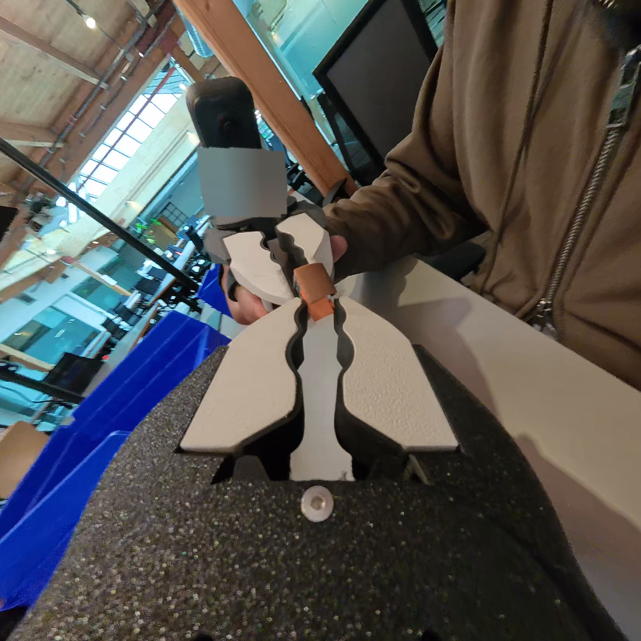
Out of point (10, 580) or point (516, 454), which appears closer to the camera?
point (516, 454)

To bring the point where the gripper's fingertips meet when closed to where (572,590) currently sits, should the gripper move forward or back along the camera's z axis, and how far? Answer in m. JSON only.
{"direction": "back", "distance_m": 0.101}

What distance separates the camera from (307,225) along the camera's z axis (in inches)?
7.54

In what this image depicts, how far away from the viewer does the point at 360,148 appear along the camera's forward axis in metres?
1.437

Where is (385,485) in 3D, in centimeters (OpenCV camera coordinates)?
(1.3, 3.2, 5.2)

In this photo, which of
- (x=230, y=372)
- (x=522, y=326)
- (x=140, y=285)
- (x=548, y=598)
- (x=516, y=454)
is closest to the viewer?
(x=548, y=598)

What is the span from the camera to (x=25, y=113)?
3.822 m

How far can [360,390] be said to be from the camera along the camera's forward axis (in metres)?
0.077

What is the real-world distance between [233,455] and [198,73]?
6.546 m

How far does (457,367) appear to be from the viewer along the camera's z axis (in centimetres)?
25.2

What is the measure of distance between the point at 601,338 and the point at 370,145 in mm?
776

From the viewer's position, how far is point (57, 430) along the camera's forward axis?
418 millimetres

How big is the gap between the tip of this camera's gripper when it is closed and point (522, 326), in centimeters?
20.1

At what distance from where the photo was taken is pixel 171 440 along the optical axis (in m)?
0.065

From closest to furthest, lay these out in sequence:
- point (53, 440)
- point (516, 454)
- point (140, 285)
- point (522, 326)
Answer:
point (516, 454)
point (522, 326)
point (53, 440)
point (140, 285)

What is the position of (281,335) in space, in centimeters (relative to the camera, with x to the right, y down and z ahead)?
(-1.4, 0.6, 10.0)

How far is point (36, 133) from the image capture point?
161.48 inches

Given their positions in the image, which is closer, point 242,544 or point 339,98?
point 242,544

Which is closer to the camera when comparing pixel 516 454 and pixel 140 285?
pixel 516 454

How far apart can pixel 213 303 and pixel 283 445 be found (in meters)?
0.860

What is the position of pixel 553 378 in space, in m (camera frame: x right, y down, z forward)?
(0.173, 0.043, 0.199)

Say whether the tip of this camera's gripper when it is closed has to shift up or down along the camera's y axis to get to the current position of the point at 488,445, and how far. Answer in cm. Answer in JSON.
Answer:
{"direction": "down", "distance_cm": 3.9}

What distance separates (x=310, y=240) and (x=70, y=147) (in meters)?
6.873

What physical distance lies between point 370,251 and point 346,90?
592mm

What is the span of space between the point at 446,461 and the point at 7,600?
48.5cm

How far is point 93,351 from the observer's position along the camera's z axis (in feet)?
15.189

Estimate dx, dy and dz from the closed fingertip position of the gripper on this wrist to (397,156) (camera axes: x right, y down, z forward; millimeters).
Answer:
(102, -205, 207)
